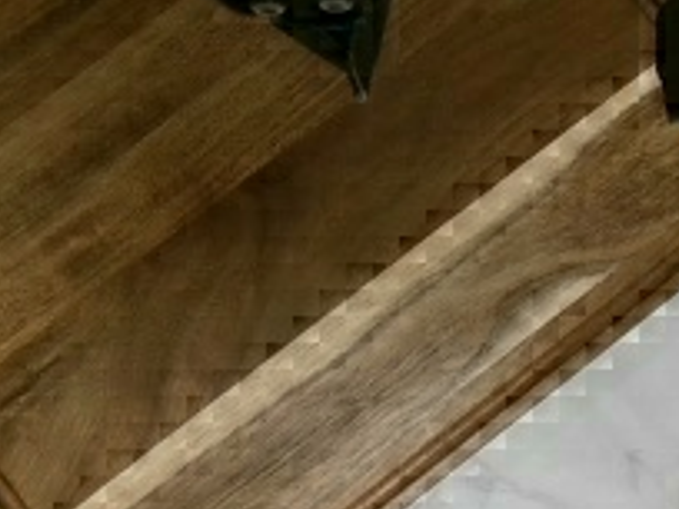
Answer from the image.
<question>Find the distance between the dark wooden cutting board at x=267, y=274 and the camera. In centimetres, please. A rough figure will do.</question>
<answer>47</answer>
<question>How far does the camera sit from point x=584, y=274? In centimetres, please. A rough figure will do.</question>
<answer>47</answer>
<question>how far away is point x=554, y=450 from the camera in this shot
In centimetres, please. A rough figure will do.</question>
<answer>47</answer>
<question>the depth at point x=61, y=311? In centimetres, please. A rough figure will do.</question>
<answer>46</answer>
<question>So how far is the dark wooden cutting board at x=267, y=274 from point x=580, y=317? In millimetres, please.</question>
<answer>144</answer>
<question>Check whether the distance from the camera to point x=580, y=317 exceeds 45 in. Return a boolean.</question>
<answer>false</answer>
